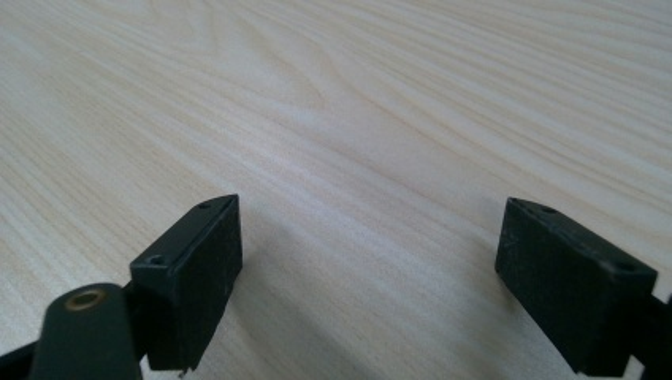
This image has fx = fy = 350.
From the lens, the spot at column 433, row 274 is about 10.6 cm away.
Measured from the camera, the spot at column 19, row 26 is 16.3 cm away.
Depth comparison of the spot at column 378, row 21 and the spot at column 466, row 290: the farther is the spot at column 378, row 21.
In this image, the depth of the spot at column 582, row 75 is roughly 14.5 cm.
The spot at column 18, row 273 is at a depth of 10.6 cm.
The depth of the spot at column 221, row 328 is 9.8 cm.
